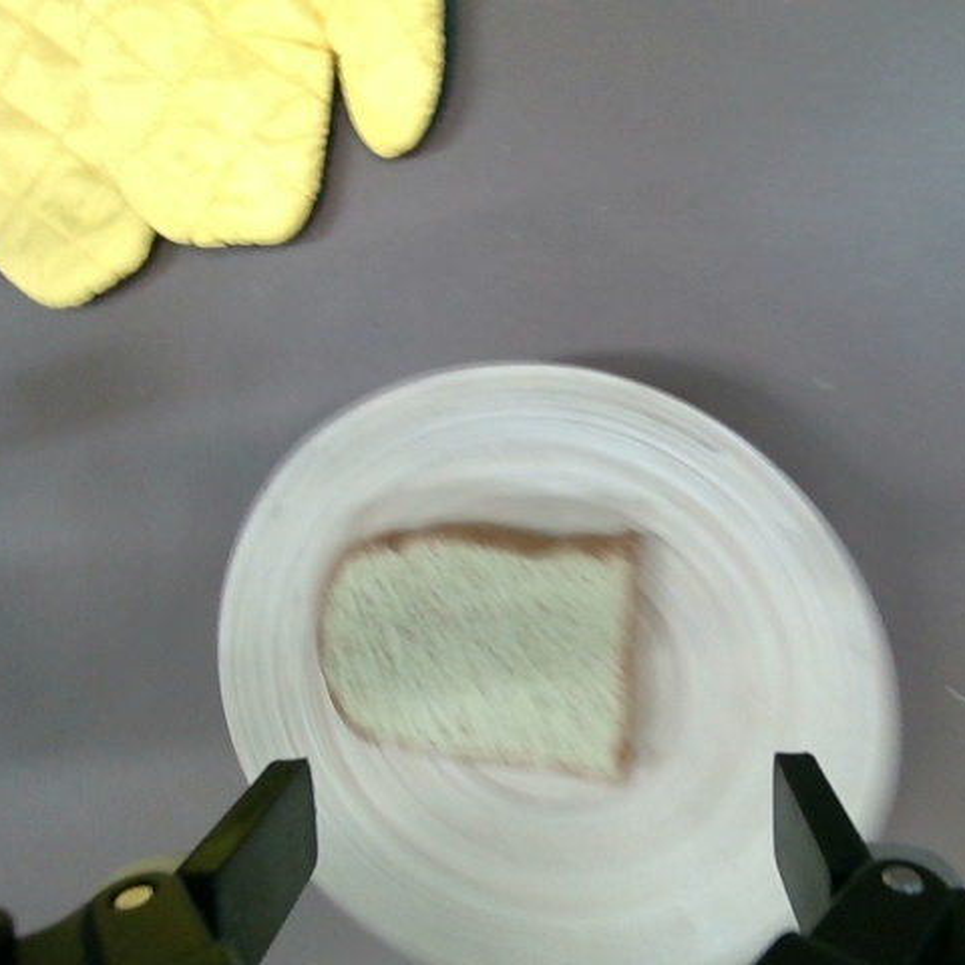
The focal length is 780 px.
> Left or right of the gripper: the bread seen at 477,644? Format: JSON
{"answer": "left"}
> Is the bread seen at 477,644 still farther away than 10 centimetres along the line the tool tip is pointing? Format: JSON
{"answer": true}
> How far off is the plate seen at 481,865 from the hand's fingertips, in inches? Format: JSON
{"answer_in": 9.8}
